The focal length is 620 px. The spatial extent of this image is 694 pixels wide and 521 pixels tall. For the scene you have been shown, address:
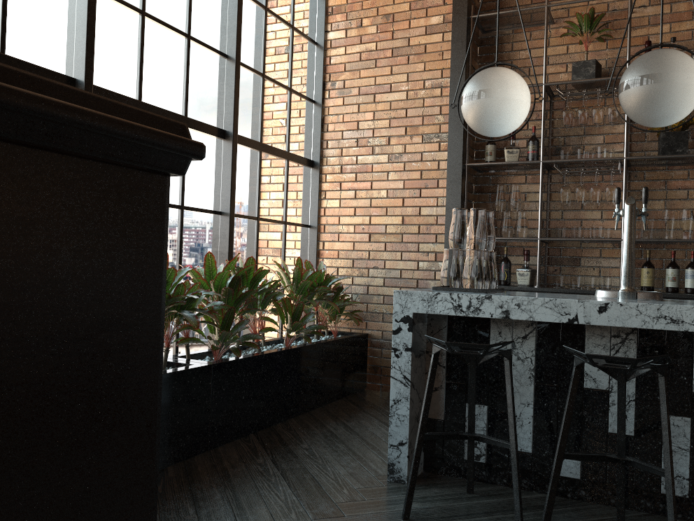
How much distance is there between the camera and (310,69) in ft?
17.4

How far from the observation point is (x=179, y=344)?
333 centimetres

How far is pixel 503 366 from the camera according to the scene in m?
2.90

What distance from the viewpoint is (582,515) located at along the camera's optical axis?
2.59 m

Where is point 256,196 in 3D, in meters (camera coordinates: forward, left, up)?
(4.62, 0.67, 0.48)

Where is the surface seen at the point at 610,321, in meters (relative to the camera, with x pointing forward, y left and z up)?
(2.51, -1.07, -0.25)

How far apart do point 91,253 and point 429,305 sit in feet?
7.72

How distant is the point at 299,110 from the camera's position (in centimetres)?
514

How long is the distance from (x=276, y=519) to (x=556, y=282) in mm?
2916

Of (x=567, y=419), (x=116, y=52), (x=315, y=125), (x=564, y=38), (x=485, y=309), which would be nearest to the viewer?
(x=567, y=419)

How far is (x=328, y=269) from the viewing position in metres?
5.28

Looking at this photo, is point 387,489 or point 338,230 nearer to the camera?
point 387,489

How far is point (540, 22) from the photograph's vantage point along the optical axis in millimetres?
4900

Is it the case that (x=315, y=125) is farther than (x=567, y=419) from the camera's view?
Yes

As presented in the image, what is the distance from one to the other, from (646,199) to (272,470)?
2198 millimetres

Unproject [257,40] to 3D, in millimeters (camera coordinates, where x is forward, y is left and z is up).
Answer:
(4572, 663, 1617)

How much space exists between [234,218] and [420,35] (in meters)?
2.17

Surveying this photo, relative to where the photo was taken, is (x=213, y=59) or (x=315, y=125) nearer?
(x=213, y=59)

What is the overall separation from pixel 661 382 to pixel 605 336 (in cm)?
44

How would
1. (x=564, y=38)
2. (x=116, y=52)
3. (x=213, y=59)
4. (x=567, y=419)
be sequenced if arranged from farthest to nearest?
(x=564, y=38) > (x=213, y=59) > (x=116, y=52) > (x=567, y=419)

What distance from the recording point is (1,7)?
2.79 m

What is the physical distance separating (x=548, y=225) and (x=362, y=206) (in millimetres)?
1494

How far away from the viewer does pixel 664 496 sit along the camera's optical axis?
2.61 metres
